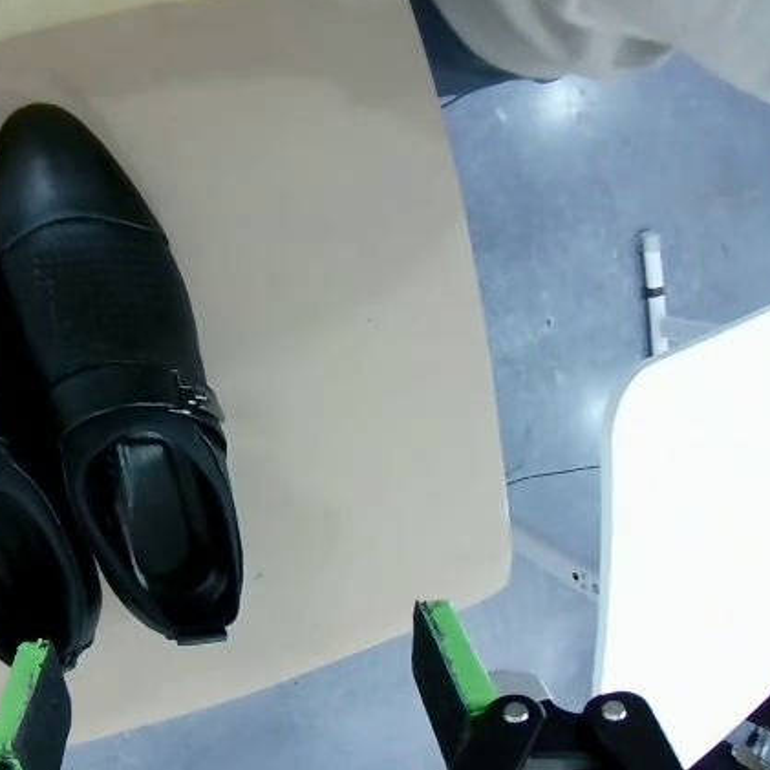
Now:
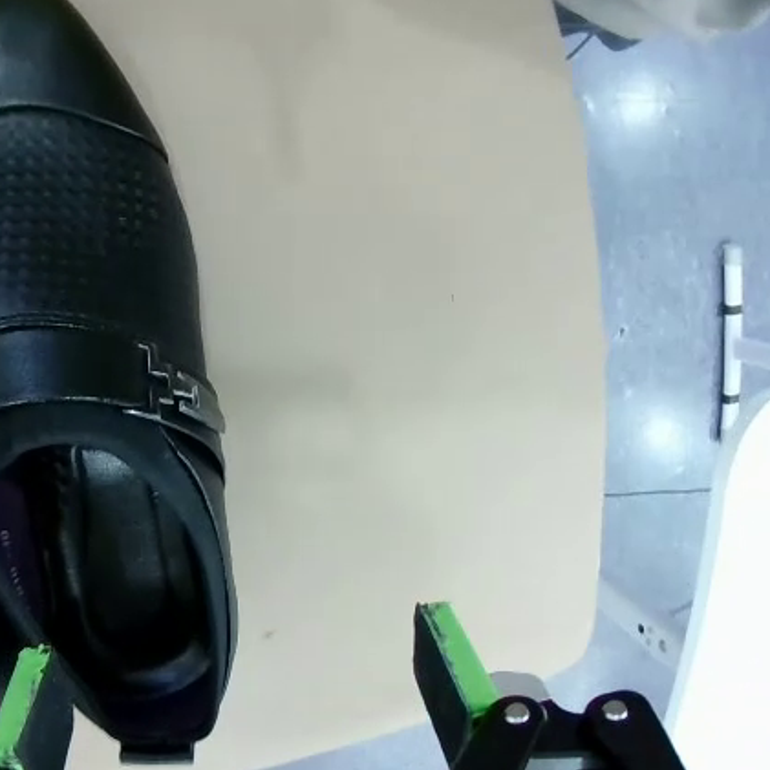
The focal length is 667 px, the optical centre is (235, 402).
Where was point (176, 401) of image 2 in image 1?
[197, 402]
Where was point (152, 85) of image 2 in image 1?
[150, 187]
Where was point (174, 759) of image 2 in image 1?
[214, 637]
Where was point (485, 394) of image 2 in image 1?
[400, 385]
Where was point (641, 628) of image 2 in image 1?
[575, 575]
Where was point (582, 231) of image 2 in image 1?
[463, 261]
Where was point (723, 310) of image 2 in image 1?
[646, 293]
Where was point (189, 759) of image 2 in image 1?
[222, 640]
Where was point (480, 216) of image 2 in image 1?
[385, 260]
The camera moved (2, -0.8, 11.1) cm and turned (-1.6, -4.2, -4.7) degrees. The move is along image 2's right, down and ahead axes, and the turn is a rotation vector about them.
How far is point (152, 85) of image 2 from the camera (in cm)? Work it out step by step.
Match in image 1: (150, 187)
Lens distortion: too large to triangulate
Depth by eye ≈ 22.9 cm
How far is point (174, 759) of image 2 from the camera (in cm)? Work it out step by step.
Match in image 1: (214, 637)
Lens distortion: too large to triangulate
Depth by eye ≈ 18.0 cm
